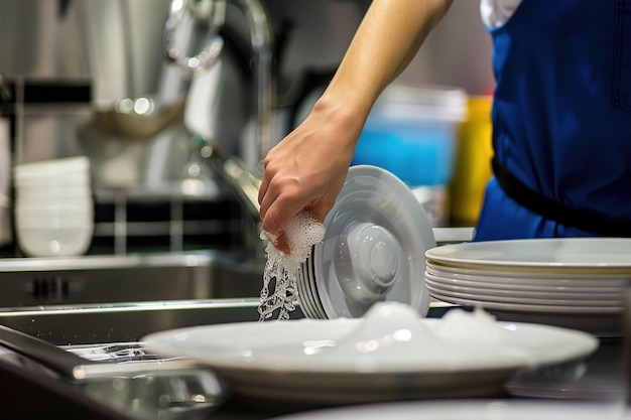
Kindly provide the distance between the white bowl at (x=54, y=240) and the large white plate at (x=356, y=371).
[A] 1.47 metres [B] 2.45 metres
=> A
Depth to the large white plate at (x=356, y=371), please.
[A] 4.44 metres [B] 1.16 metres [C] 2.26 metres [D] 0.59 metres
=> B
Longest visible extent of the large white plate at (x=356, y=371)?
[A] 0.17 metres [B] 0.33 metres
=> B
